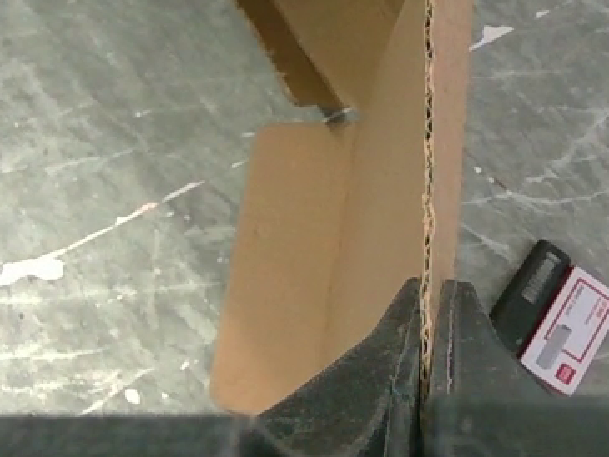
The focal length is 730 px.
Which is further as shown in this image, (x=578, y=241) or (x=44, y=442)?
(x=578, y=241)

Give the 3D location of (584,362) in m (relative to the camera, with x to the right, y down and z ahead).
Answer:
(0.161, 0.078, 0.398)

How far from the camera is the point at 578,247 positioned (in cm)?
42.5

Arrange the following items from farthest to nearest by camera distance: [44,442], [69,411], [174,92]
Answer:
[174,92]
[69,411]
[44,442]

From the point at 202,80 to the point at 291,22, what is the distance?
0.204ft

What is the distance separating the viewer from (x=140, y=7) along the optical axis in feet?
1.443

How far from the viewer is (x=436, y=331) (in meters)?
0.110

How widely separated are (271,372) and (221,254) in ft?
0.230

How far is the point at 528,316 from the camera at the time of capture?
40.4cm

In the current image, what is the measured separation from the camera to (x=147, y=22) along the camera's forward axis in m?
0.439

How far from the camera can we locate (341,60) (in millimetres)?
436

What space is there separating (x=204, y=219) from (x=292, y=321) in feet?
0.243

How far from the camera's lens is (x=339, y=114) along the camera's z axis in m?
0.431

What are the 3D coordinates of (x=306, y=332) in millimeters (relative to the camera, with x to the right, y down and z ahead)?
(3, 57, 410)

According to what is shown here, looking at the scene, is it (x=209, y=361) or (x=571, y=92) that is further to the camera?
(x=571, y=92)

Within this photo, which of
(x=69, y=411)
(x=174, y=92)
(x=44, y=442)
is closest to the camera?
(x=44, y=442)

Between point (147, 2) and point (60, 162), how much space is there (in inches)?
4.07

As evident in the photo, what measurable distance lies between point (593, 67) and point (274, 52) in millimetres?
204

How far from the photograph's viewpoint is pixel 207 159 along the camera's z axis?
1.398 ft

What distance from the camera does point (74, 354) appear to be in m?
0.407

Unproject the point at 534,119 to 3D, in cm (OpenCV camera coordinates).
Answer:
(14.4, -6.9, 43.7)

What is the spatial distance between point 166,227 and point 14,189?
0.078 metres

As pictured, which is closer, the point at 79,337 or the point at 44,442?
the point at 44,442
